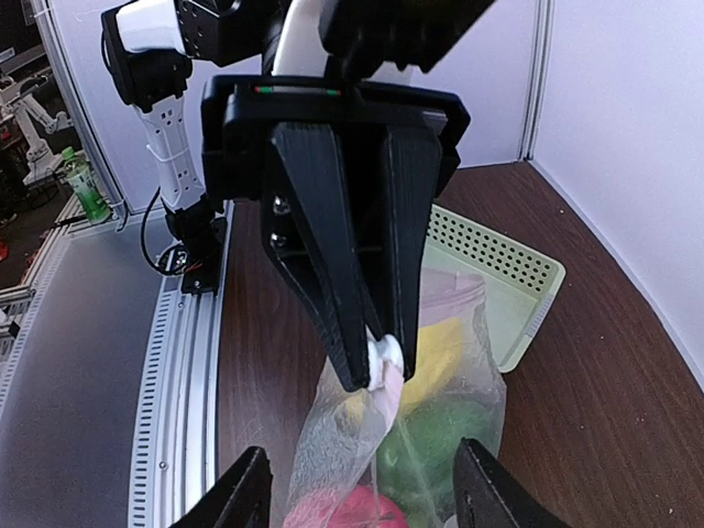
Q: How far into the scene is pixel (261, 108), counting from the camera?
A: The camera is 10.8 cm from pixel (261, 108).
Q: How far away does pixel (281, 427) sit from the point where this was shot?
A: The camera is 43.3 cm from pixel (281, 427).
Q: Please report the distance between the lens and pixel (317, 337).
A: Estimated at 53.0 cm.
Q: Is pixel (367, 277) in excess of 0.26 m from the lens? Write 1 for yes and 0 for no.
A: 0
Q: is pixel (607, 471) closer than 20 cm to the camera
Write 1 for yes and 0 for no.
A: 0
